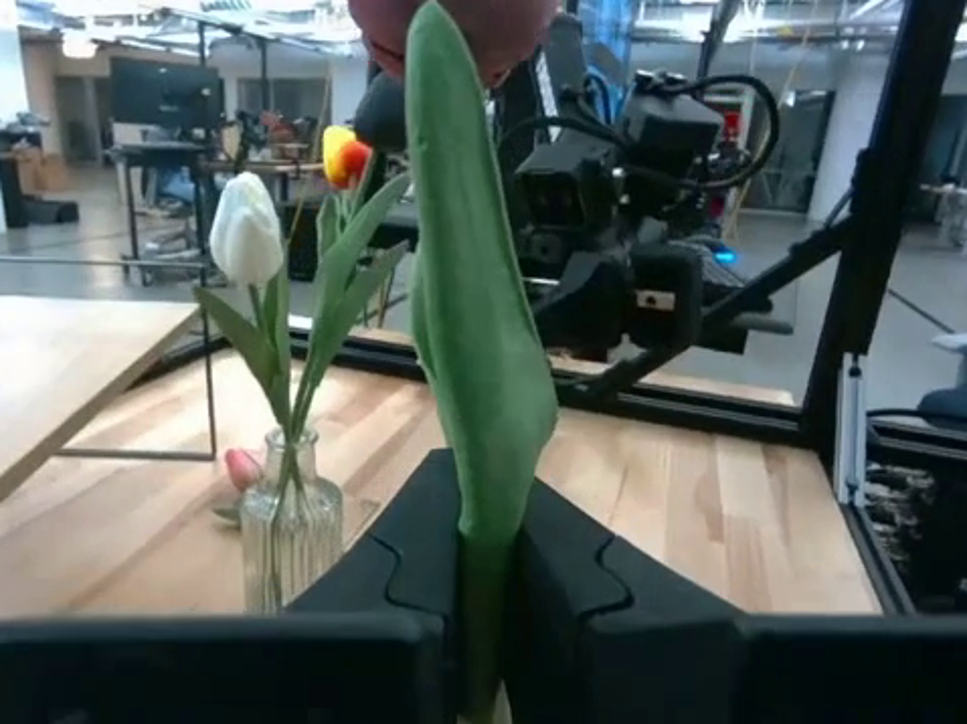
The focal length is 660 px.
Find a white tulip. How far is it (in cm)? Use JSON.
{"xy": [245, 229], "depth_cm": 28.3}
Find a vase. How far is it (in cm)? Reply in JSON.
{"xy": [290, 512], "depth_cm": 38.1}
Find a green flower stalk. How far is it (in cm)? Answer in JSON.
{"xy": [482, 358], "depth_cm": 8.1}
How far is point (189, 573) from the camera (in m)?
0.459
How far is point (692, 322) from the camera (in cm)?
37.8
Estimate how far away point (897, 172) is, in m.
0.559
